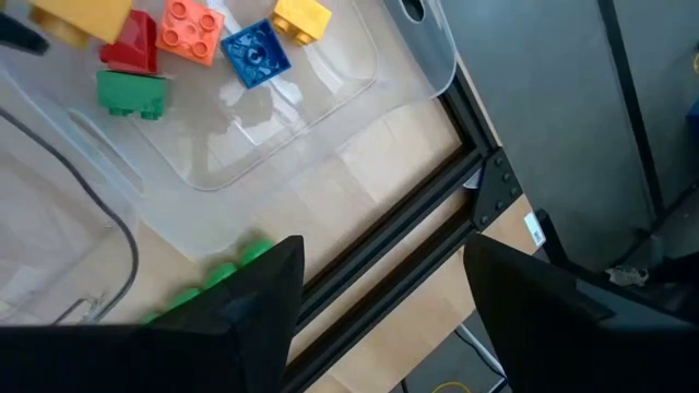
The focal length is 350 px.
Q: Which lateral direction should the end effector move to get clear of the blue block at (251, 48)?
A: right
Q: Is a 400 millimetres forward movement of the gripper going to overshoot the blue block at (251, 48) with the fingertips? (yes/no)
A: Yes.
Q: Should the gripper move right or left so that it ends up closer to the yellow block at (299, 18)?
A: left
Q: robot gripper, avoid the yellow block at (299, 18): which vertical image direction?
A: down
Q: Would the fingertips undershoot the level of the yellow block at (299, 18) were the gripper moved 190 millimetres forward along its axis? (yes/no)
A: No.
